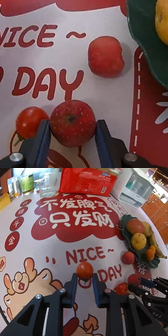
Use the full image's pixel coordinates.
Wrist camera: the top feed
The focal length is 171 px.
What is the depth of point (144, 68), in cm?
14.6
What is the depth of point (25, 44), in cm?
18.5
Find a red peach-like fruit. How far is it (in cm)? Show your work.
Location: (105, 55)
Opposite edges: (104, 36), (107, 78)
Size in the image = √((107 - 104)² + (78 - 36)²) = 42 px
Real size ≈ 3.4 cm
Distance = focal length · real size / size in the image = 171 · 3.4 / 42 = 13.8 cm
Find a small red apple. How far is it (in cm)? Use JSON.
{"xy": [72, 122], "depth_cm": 11.0}
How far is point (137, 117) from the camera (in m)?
0.131
